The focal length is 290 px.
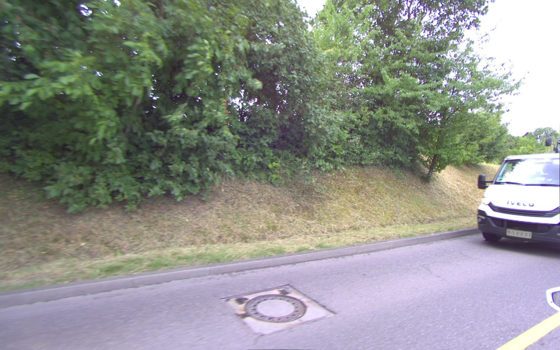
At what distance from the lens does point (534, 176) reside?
27.1 ft

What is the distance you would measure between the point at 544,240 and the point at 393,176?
4794mm

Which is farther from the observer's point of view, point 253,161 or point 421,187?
point 421,187

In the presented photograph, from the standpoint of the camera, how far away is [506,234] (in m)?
7.79

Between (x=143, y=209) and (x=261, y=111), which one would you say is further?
(x=261, y=111)

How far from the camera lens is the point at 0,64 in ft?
11.6

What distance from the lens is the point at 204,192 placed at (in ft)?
22.4

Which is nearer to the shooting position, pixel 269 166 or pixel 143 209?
pixel 143 209

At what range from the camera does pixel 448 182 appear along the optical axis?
1327cm

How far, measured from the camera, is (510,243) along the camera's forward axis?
6.82 meters

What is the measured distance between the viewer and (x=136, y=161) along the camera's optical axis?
238 inches

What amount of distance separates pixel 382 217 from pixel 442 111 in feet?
18.5

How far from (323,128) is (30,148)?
19.9ft

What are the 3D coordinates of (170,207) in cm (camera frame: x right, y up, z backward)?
(-238, -62, -611)

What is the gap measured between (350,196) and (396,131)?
4219 mm

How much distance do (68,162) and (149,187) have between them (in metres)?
1.42

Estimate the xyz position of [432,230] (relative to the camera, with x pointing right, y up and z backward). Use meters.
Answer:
(3.91, -1.34, -7.48)

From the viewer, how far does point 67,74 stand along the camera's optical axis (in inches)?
135

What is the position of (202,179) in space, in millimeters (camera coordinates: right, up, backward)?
(-1816, -58, -6528)

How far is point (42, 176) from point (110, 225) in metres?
1.57

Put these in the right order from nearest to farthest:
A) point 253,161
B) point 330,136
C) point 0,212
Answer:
point 0,212 → point 253,161 → point 330,136

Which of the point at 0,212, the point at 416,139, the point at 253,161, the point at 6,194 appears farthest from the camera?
the point at 416,139

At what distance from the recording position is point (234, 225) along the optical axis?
6353 millimetres
